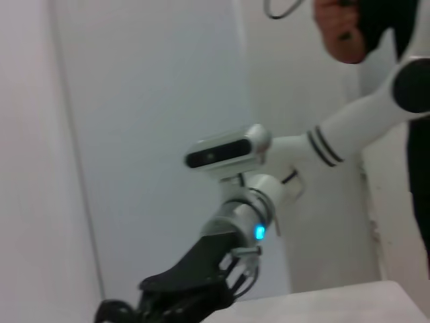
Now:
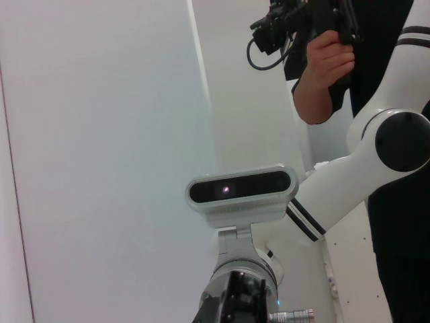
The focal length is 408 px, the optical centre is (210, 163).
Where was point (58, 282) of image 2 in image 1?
[115, 217]
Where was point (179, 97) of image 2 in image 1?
[215, 47]
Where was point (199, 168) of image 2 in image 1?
[235, 115]
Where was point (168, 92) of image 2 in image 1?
[205, 42]
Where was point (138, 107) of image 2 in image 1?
[177, 58]
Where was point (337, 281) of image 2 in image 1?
[379, 223]
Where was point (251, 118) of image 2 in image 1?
[294, 63]
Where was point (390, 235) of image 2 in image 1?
[425, 176]
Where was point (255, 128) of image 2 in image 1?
[298, 74]
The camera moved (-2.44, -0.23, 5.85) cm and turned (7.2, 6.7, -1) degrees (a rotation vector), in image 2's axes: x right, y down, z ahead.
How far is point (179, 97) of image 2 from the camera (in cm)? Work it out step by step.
In image 1: (215, 47)
Lens distortion: small
Corrected for the turn = (215, 47) rotated by (-7.2, -6.7, 1) degrees = (169, 100)
Shift in x = 169 - 179 = -10 px
Pixels from centre = 169 - 210 = -41 px
Depth = (focal length * move right - pixels from centre * move ahead) / shift = (408 * (-2.44) - (-41) * 5.85) / (-10) = (-995.52 - (-239.85)) / (-10) = -755.67 / (-10) = 75.6 cm
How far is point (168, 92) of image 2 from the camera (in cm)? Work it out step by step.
In image 1: (205, 42)
Lens distortion: small
Corrected for the turn = (205, 42) rotated by (-7.2, -6.7, 1) degrees = (159, 95)
Shift in x = 159 - 168 = -9 px, too small to triangulate
Depth: about 76.4 cm
